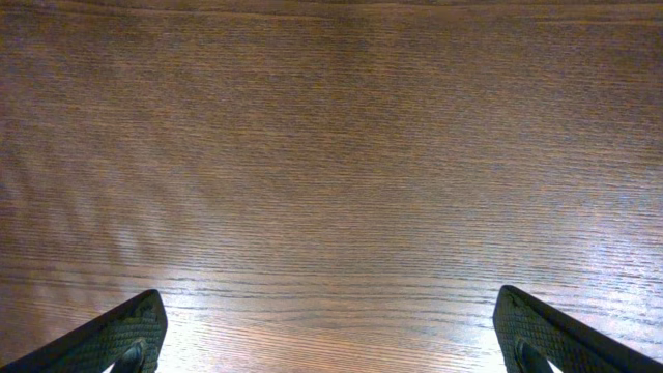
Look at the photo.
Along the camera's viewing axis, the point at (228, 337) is 0.214 m out.
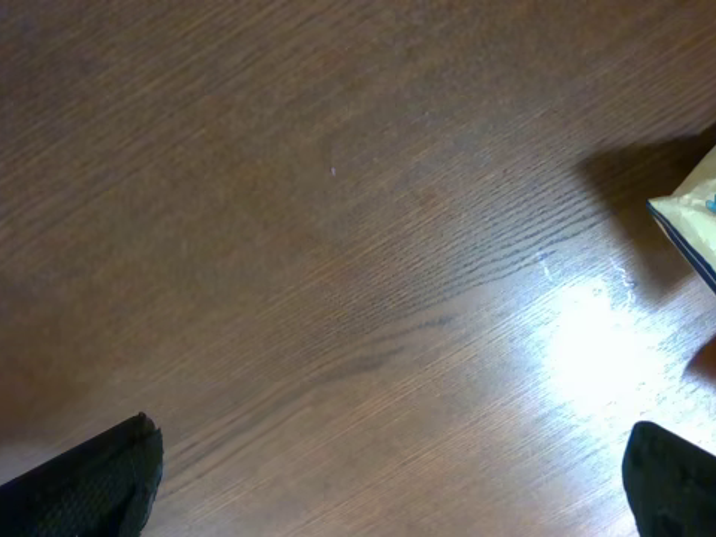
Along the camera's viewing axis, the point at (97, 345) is 0.286 m out.
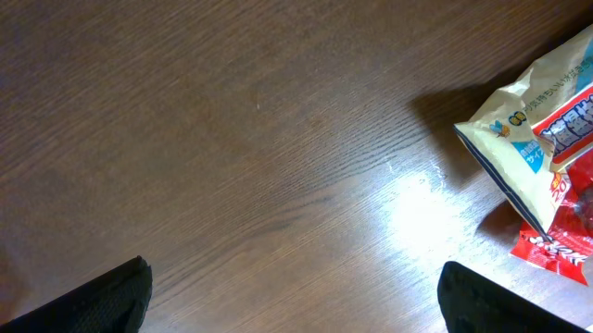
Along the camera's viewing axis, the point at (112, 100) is 0.251 m out.
